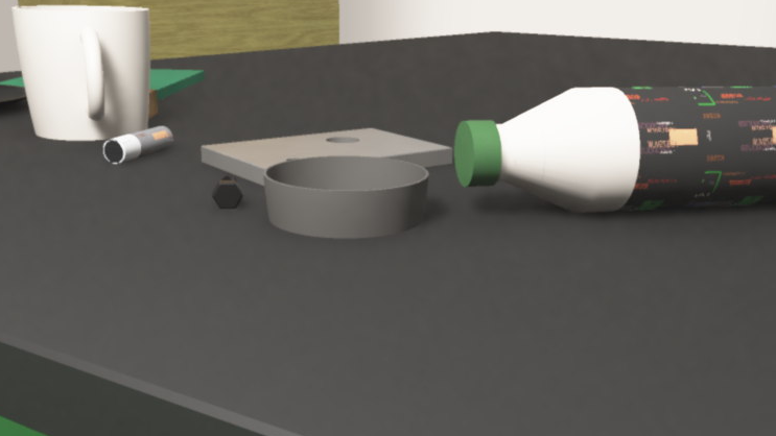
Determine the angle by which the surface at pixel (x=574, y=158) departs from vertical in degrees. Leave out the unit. 4
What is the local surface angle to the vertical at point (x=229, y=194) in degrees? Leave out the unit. 0
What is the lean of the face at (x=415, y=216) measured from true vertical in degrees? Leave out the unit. 7
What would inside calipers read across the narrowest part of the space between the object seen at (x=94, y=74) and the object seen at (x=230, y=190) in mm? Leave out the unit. 144
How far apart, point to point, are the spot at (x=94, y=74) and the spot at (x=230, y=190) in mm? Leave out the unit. 170
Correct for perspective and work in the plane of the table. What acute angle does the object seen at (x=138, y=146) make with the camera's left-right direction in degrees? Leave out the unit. 71
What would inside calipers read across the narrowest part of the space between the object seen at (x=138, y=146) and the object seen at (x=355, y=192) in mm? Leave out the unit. 130
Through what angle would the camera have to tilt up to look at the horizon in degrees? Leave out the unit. 15
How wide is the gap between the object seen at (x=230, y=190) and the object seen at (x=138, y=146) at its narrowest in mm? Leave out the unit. 95
